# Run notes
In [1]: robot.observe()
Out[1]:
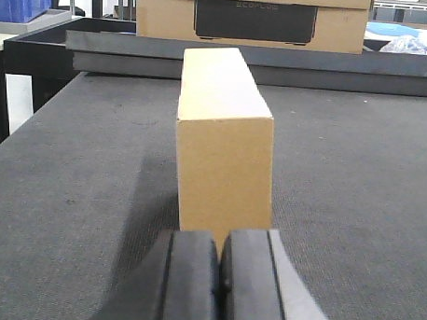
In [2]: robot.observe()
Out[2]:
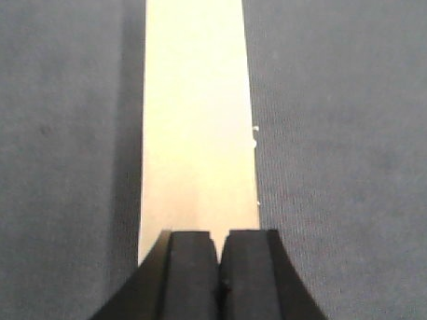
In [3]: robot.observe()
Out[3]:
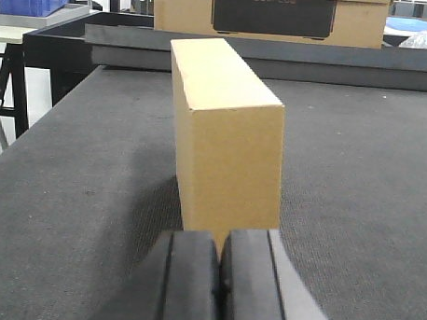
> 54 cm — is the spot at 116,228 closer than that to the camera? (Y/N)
Y.
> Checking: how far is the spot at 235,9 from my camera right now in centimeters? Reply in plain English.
The distance between the lens and the spot at 235,9 is 91.5 cm.
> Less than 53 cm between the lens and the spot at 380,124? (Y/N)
N.
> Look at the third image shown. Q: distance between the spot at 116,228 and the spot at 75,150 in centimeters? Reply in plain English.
The segment joining the spot at 116,228 and the spot at 75,150 has a length of 18.7 cm.
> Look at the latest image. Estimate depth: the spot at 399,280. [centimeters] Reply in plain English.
The estimated depth of the spot at 399,280 from the camera is 38.5 cm.
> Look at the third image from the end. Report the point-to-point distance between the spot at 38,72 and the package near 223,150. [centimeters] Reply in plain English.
The spot at 38,72 and the package near 223,150 are 122.3 cm apart.
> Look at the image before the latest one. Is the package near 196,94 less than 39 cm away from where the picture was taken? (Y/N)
Y.
